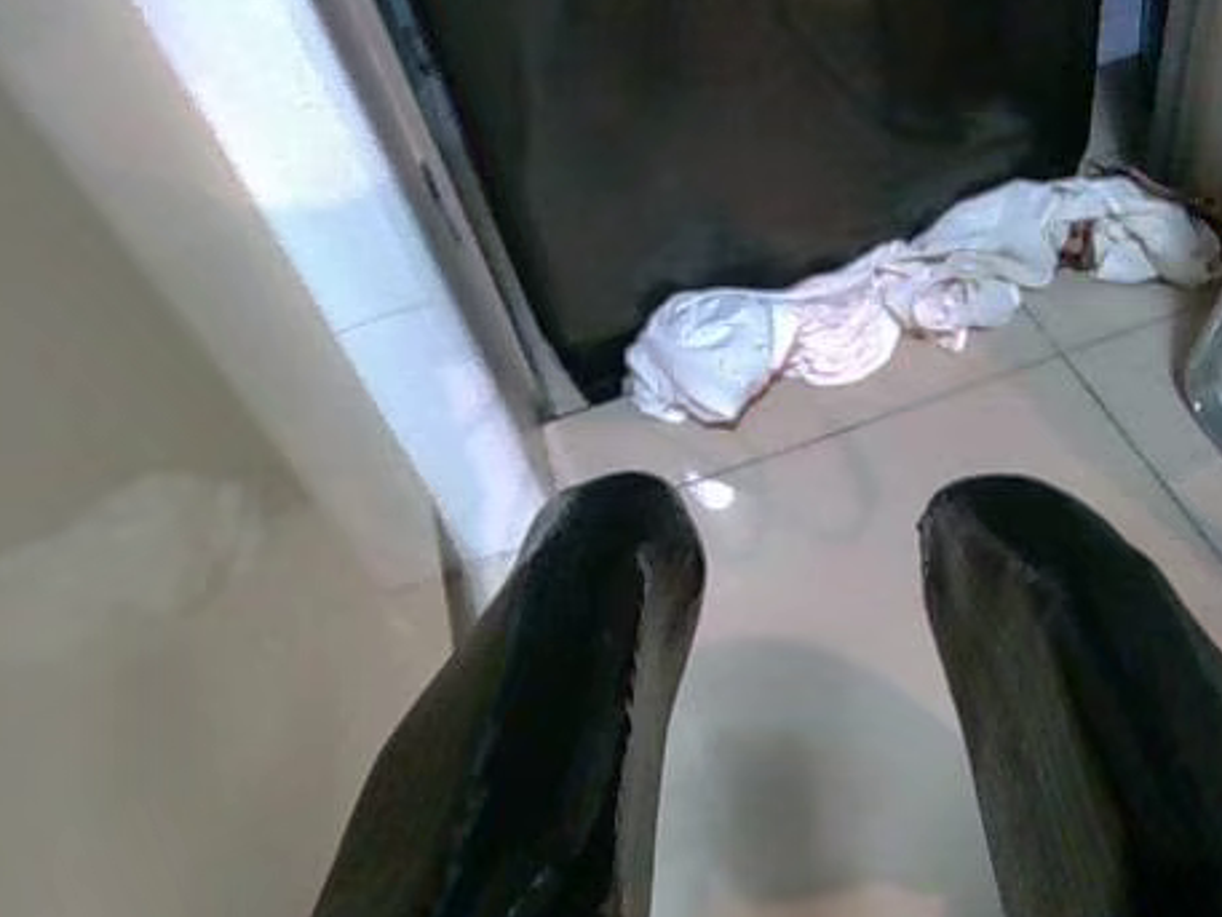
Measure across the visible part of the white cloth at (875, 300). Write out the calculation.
True size ~ 53.8 cm
Edges: (630, 373), (1183, 210)
Size in pixels = sqrt((1183 - 630)**2 + (373 - 210)**2) = 577 px
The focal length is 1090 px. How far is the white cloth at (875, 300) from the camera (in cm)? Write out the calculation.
Depth = focal length * true size / size in pixels = 1090 * 53.8 / 577 = 101.6 cm
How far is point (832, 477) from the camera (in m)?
0.903
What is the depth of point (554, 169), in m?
0.918
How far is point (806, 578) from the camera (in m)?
0.859
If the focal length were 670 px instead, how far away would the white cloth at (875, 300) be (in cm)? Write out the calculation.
Depth = focal length * true size / size in pixels = 670 * 53.8 / 577 = 62.5 cm
